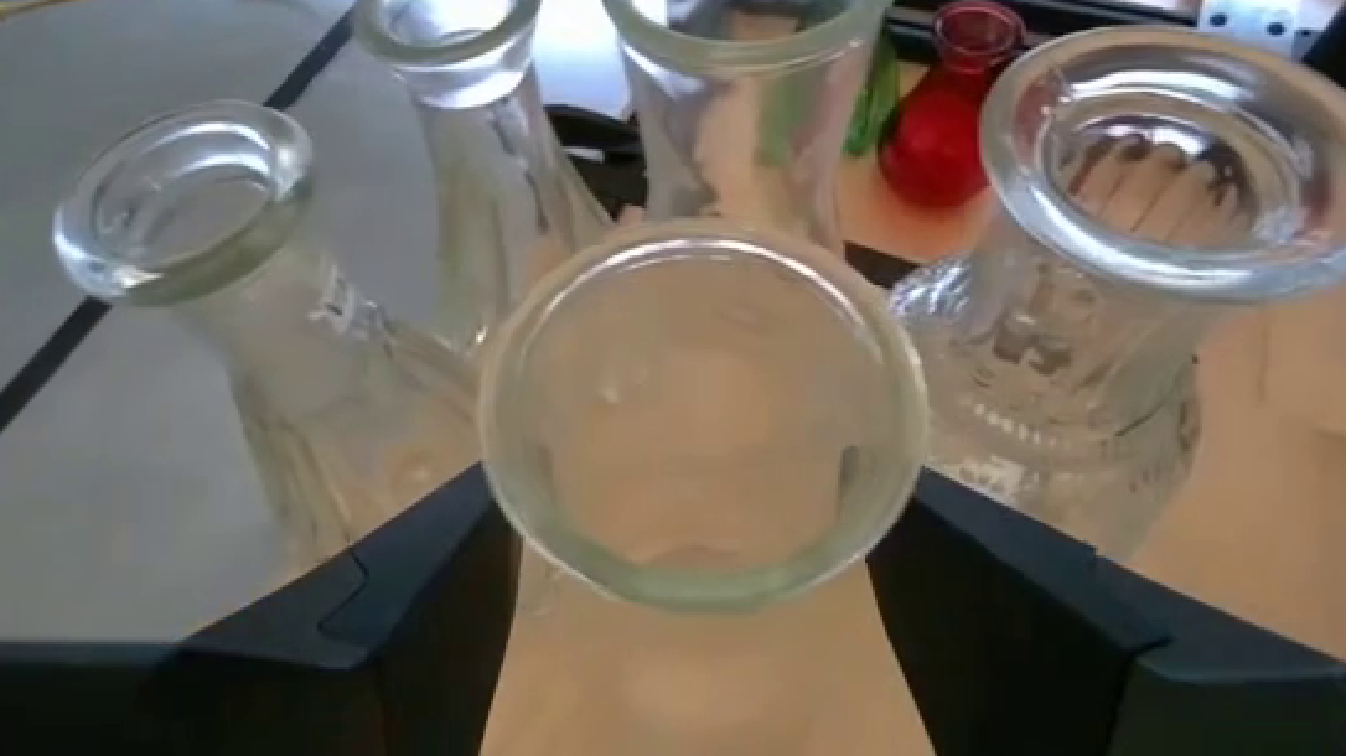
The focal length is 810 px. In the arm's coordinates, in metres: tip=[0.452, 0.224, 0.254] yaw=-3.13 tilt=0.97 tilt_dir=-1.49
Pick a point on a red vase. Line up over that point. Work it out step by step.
Red vase: pixel (930, 152)
Going straight down, the gripper lands at: (688, 482)
Error right in the image ~ 0.139 m
Error up in the image ~ 0.283 m
Image right, in the arm's axes = (cos(yaw), sin(yaw)) = (cos(-3.13), sin(-3.13)) = (-1.000, -0.012)
Image up, in the arm's axes = (-sin(yaw), cos(yaw)) = (0.012, -1.000)
Move = error right * image right + error up * image up = 0.139 * (-1.000, -0.012) + 0.283 * (0.012, -1.000) = (-0.136, -0.285) m
Target = tip + move = (0.452, 0.224) + (-0.136, -0.285) = (0.316, -0.061) m
Length of the move = sqrt((-0.136)**2 + (-0.285)**2) = 0.316 m
Lined up to begin with (within 0.02 m)? 0.316 >= 0.02, so no
